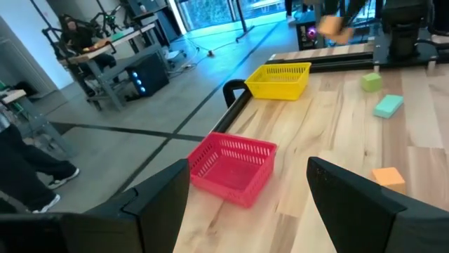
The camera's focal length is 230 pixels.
How far past the fingertips, in the pointing direction, is the red bin near (233, 167)? [mm] Return JSON.
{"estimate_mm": 304}
